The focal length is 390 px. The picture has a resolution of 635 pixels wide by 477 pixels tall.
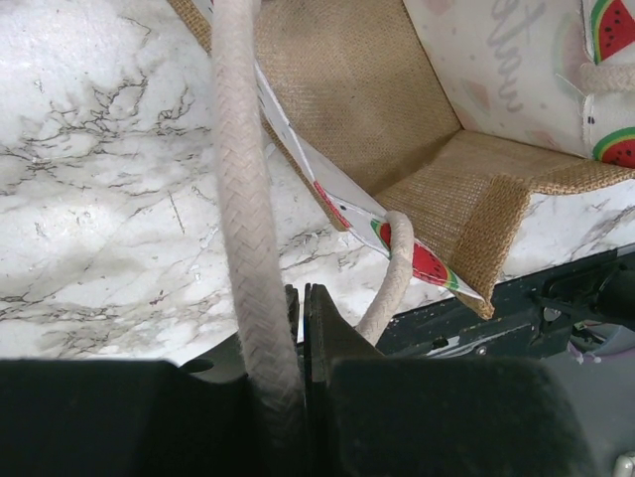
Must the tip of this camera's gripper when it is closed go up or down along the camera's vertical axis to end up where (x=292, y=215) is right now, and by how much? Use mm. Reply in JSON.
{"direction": "up", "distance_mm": 40}

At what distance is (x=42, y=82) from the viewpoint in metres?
0.22

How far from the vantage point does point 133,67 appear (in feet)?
0.75

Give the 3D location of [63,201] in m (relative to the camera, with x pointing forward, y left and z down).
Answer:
(0.241, 0.162, -0.027)

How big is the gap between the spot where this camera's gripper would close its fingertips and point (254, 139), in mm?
86

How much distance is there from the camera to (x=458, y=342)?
0.42 metres

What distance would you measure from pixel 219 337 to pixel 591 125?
0.28 m

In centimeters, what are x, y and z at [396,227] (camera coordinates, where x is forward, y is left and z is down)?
(16.3, -3.1, -0.7)

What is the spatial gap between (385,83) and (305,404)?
260 mm

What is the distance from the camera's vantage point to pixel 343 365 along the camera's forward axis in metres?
0.04

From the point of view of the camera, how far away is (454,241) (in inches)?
7.91

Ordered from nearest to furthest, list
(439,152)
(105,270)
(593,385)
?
(105,270), (439,152), (593,385)

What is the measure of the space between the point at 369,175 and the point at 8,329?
274 millimetres

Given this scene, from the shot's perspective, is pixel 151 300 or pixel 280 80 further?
pixel 151 300

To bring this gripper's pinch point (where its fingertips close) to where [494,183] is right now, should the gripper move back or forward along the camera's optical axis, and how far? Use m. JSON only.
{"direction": "forward", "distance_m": 0.046}

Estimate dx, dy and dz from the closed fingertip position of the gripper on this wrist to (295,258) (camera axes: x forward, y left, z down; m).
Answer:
(0.163, 0.014, -0.006)

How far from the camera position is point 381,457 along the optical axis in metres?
0.03

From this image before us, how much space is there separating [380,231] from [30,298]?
9.44 inches

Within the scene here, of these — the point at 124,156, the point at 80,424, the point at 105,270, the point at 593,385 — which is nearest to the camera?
the point at 80,424

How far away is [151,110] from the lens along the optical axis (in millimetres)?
239

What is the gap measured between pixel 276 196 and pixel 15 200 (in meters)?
0.16

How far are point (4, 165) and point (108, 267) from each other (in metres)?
0.08

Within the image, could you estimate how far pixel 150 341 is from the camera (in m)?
0.30

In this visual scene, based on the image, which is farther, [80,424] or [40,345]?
[40,345]

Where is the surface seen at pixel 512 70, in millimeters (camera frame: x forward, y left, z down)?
(221, -110, -100)

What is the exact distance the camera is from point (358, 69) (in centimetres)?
27.0

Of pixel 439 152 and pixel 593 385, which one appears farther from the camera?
pixel 593 385
